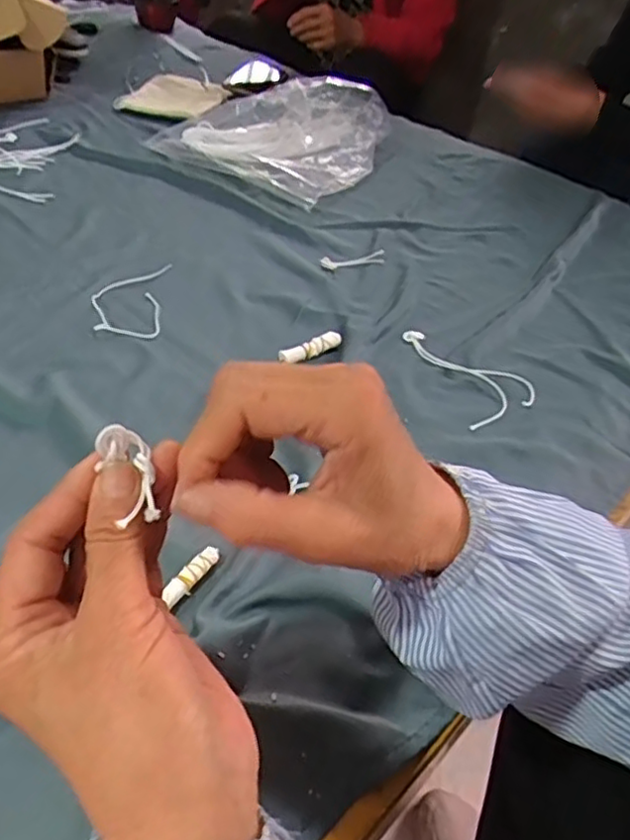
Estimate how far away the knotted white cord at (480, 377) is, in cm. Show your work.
Endpoints: (401, 339), (535, 398)
Real size ≈ 14.4 cm
Size in the image = √((535 − 401)² + (398 − 339)²) = 146 px
Focal length ≈ 650 px
Depth = focal length × real size ÷ size in the image = 650 × 14.4 ÷ 146 = 64.1 cm
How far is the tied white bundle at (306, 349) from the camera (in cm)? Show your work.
Endpoints: (279, 361), (341, 336)
Real size ≈ 6.6 cm
Size in the image = √((341 − 279)² + (361 − 336)²) = 67 px
Depth = focal length × real size ÷ size in the image = 650 × 6.6 ÷ 67 = 64.0 cm
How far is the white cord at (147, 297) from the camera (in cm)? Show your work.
Endpoints: (93, 330), (171, 264)
Real size ≈ 10.7 cm
Size in the image = √((171 − 93)² + (330 − 264)²) = 102 px
Depth = focal length × real size ÷ size in the image = 650 × 10.7 ÷ 102 = 68.2 cm
